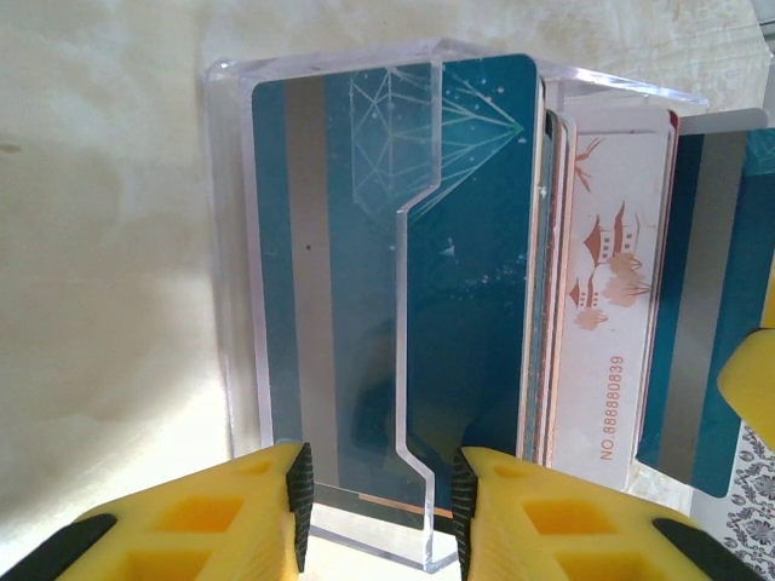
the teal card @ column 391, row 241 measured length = 8 centimetres
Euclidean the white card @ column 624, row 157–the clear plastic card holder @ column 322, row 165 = 7 centimetres
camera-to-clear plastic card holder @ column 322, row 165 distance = 9 centimetres
